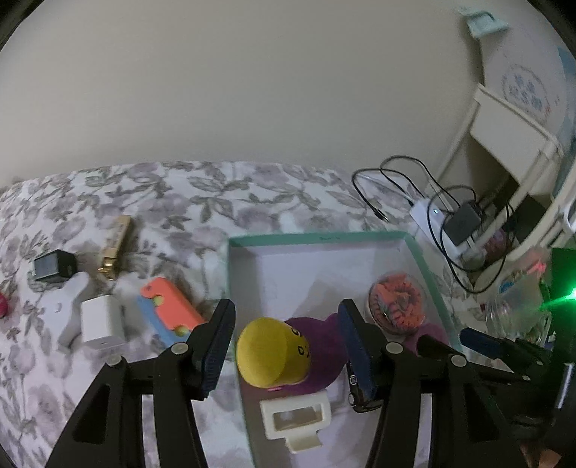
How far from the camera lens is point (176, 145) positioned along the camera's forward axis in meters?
0.35

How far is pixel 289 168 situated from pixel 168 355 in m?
0.34

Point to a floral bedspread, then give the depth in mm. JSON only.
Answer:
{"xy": [195, 197], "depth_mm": 289}

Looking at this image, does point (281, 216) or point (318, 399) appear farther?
point (281, 216)

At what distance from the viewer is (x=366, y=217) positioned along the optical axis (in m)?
0.32

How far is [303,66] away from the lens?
290 millimetres

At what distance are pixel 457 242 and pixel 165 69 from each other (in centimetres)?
52.2

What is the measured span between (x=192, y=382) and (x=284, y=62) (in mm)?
383

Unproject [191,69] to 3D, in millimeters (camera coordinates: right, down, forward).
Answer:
(-144, -254, 265)

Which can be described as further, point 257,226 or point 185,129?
point 185,129

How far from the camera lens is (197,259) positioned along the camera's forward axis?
230mm

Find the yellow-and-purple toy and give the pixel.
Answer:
[275,353]

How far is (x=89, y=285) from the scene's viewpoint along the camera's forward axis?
175 mm

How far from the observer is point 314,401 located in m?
0.13

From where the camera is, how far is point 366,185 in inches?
15.13

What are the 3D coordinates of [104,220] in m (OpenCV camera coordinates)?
(-0.245, -0.022, 0.237)

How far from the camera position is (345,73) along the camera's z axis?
0.30 metres

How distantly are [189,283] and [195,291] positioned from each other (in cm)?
1.2

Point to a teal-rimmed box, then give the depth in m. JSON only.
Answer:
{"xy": [316, 237], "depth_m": 0.248}

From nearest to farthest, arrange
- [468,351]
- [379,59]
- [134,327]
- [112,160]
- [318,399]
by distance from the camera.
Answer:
[318,399] < [134,327] < [468,351] < [379,59] < [112,160]
